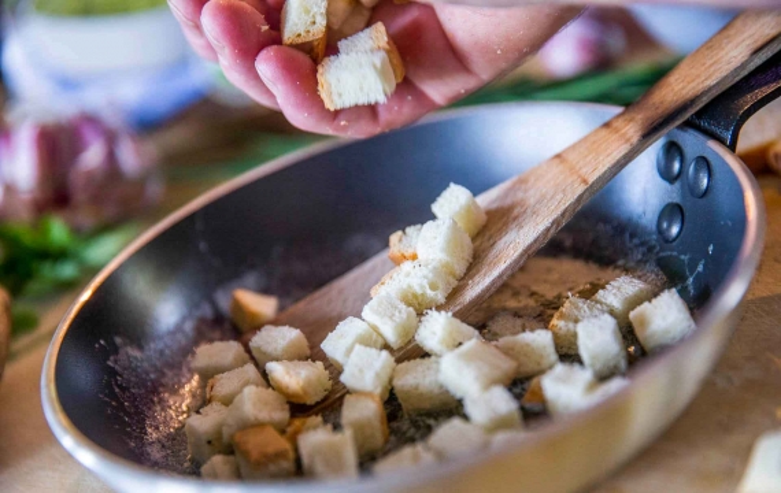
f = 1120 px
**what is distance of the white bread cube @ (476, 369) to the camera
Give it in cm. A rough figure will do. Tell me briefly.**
The camera is separated from the white bread cube @ (476, 369) by 28 centimetres.

